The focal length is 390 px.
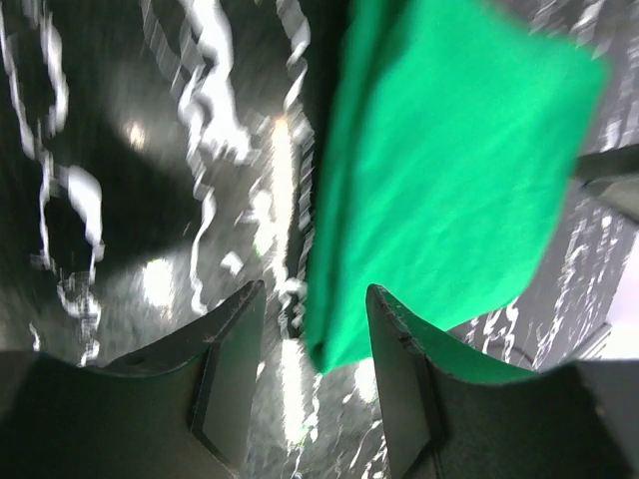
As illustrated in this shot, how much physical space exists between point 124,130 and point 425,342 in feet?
0.395

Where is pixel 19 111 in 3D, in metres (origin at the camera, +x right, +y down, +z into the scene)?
(-0.091, -0.040, 0.116)

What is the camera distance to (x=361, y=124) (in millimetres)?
169

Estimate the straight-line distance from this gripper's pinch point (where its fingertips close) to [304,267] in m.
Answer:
0.059

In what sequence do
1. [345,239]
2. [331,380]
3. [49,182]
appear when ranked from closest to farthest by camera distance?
[49,182], [345,239], [331,380]

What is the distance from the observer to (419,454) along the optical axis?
0.240ft

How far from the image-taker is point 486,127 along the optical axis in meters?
0.220

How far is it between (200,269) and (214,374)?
0.096 m

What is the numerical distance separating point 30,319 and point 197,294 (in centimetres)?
6.1

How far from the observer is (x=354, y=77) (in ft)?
0.541

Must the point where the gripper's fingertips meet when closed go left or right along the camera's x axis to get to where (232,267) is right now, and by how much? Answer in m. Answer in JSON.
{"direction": "left", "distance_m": 0.039}

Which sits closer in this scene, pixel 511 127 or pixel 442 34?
pixel 442 34

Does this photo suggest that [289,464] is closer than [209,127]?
No

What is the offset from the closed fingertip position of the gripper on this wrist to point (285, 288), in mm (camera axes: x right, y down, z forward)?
(-17, 5, 55)

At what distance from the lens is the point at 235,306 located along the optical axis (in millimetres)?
113

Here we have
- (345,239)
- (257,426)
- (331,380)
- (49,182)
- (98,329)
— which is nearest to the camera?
(49,182)

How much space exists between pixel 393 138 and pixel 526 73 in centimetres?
10.7

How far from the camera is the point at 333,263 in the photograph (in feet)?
0.634

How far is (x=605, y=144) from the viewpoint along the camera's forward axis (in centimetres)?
41.6

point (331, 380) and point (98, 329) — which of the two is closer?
point (98, 329)

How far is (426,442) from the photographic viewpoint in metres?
0.068

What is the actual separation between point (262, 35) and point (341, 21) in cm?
4.2

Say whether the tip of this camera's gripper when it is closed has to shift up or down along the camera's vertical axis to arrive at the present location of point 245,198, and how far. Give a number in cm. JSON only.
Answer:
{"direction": "up", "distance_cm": 3.9}

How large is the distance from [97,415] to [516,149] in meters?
0.269

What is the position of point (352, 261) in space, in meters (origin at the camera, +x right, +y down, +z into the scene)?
(0.016, 0.009, 0.191)

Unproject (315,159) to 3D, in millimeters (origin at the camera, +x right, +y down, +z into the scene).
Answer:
(-3, -41, 188)

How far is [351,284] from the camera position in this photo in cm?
19.5
